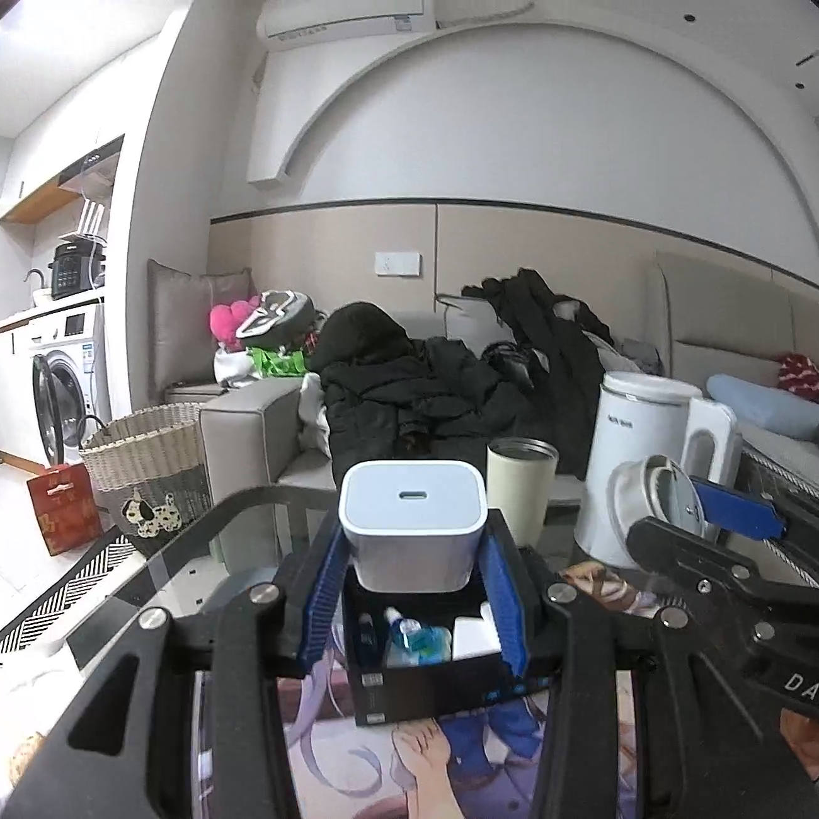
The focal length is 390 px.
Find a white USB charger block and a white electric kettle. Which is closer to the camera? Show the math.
White USB charger block: pixel (414, 522), depth ≈ 10.6 cm
White electric kettle: pixel (607, 452), depth ≈ 41.4 cm
Comparison: 10.6 < 41.4
Answer: white USB charger block
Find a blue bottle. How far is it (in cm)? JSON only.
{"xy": [411, 635], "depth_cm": 26.7}
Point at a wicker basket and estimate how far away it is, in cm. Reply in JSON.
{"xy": [145, 460], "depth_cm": 88.7}
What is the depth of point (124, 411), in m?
1.113
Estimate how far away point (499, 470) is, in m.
0.422
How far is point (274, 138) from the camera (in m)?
1.273
